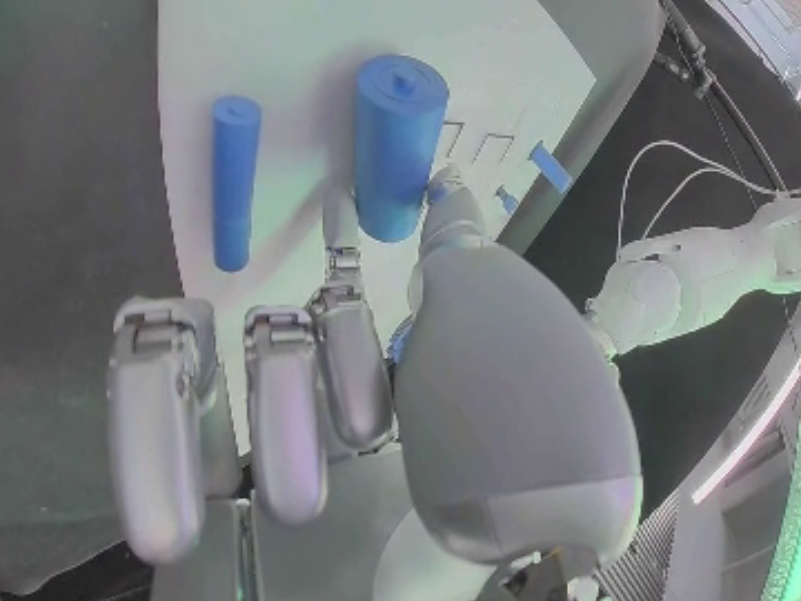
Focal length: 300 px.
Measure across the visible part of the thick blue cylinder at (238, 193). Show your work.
Physical size ≈ 4.7 cm
Edges: (238, 99), (238, 268)
Size in pixels = 268 - 99 = 169 px
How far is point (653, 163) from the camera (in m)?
0.544
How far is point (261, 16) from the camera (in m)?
0.067
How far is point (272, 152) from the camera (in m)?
0.100
